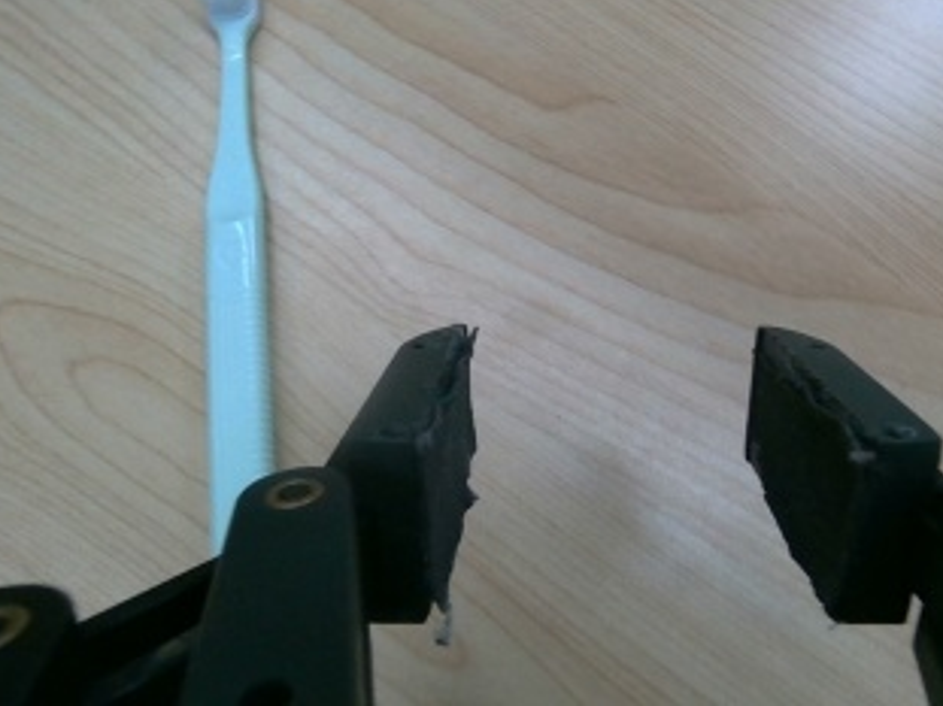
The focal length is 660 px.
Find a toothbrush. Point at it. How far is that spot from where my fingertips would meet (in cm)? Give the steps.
Where the fingertips would meet: at (612, 380), depth: about 11.2 cm
Toothbrush: at (241, 437), depth: about 13.5 cm
Forward = object depth - fingertip depth = 13.5 - 11.2 = 2.3 cm
Right of the fingertips: about -7.4 cm
Down from the fingertips: about 1.3 cm
Total distance = sqrt(forward^2 + right^2 + down^2) = sqrt(2.3^2 + (-7.4)^2 + 1.3^2) = 7.9 cm
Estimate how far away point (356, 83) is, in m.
0.168
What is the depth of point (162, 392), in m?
0.138
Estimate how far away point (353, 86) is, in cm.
16.7
